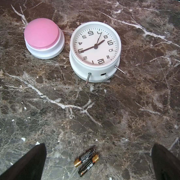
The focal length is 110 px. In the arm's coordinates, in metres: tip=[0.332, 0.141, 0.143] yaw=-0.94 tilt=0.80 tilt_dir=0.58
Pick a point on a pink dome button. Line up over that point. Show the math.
Pink dome button: pixel (42, 37)
Spot straight below the gripper: (93, 138)
Offset right in the picture ≈ -0.109 m
Offset up in the picture ≈ 0.187 m
Picture right, in the arm's axes = (cos(yaw), sin(yaw)) = (cos(-0.94), sin(-0.94)) = (0.590, -0.808)
Picture up, in the arm's axes = (-sin(yaw), cos(yaw)) = (0.808, 0.590)
Move = offset right * picture right + offset up * picture up = -0.109 * (0.590, -0.808) + 0.187 * (0.808, 0.590) = (0.087, 0.198) m
Target = tip + move = (0.332, 0.141) + (0.087, 0.198) = (0.419, 0.339) m
Length of the move = sqrt(0.087^2 + 0.198^2) = 0.216 m
Lined up to begin with (within 0.02 m)? 0.216 >= 0.02, so no
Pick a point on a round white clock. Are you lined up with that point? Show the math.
Round white clock: pixel (95, 49)
Spot straight below the gripper: (93, 138)
Offset right in the picture ≈ 0.002 m
Offset up in the picture ≈ 0.158 m
Picture right, in the arm's axes = (cos(yaw), sin(yaw)) = (cos(-0.94), sin(-0.94)) = (0.590, -0.808)
Picture up, in the arm's axes = (-sin(yaw), cos(yaw)) = (0.808, 0.590)
Move = offset right * picture right + offset up * picture up = 0.002 * (0.590, -0.808) + 0.158 * (0.808, 0.590) = (0.129, 0.092) m
Target = tip + move = (0.332, 0.141) + (0.129, 0.092) = (0.461, 0.233) m
Length of the move = sqrt(0.129^2 + 0.092^2) = 0.158 m
Lined up (within 0.02 m)? 0.158 >= 0.02, so no
